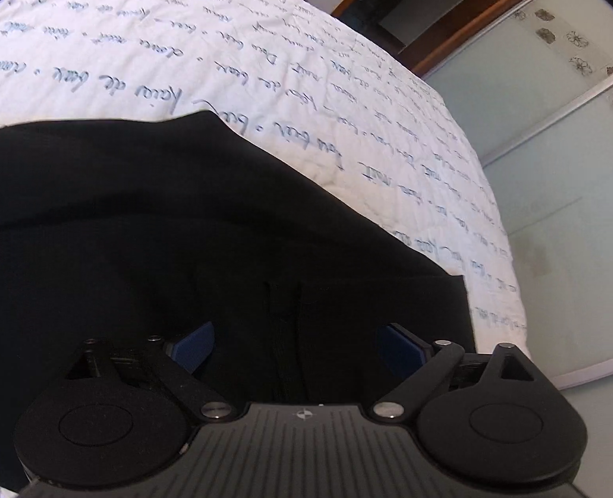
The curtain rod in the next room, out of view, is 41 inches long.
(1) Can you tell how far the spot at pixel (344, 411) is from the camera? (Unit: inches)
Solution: 2
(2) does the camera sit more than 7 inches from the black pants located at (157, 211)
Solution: No.
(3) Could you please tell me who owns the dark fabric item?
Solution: The photo can't tell me that.
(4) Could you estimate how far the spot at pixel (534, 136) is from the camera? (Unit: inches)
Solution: 28
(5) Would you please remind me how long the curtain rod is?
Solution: 41 inches
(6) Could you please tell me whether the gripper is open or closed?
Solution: It is open.
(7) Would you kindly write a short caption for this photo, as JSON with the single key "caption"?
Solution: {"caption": "A gripper above dark fabric lying on a white patterned cloth"}
